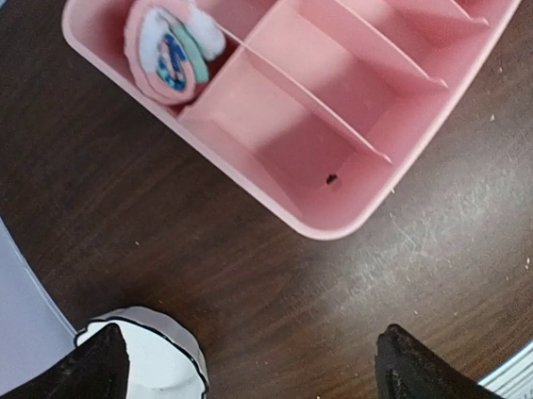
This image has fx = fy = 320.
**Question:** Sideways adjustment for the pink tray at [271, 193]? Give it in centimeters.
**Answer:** right by 1.1 centimeters

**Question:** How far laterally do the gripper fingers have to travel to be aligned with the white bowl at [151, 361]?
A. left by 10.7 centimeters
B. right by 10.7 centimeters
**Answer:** A. left by 10.7 centimeters

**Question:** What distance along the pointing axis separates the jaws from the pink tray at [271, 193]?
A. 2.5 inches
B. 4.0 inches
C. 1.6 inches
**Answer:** B. 4.0 inches

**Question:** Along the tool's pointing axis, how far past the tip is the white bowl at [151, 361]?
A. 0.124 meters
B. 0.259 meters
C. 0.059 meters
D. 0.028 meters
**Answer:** A. 0.124 meters

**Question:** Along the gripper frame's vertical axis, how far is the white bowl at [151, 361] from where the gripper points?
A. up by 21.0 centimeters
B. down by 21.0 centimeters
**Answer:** B. down by 21.0 centimeters

